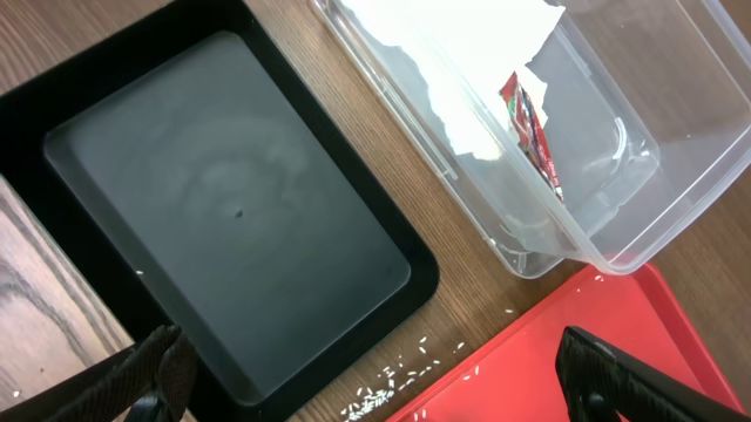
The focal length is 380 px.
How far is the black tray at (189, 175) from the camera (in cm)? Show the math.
Actual size ≈ 29.1 cm
Opposite edges: (92, 48), (337, 373)
Size in pixels = √((337 − 92)² + (373 − 48)²) = 407 px
Distance = focal length × actual size ÷ size in pixels = 380 × 29.1 ÷ 407 = 27.2 cm
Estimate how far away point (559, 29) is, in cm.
35.2
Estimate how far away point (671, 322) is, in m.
0.345
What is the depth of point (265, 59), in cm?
30.1
